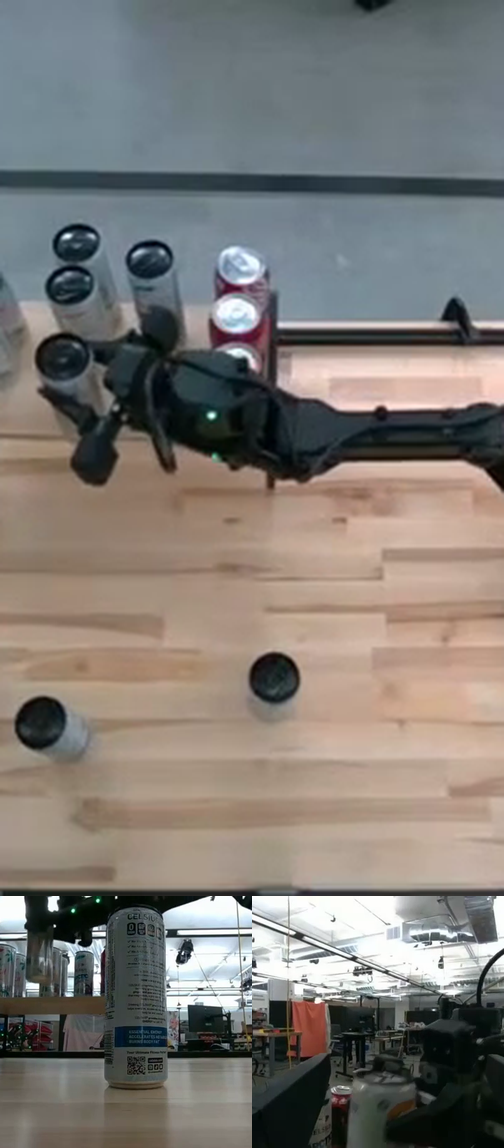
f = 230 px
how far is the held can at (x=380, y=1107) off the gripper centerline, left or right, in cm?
1.6 to the left

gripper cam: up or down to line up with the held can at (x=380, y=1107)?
down

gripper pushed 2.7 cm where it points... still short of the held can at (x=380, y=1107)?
yes

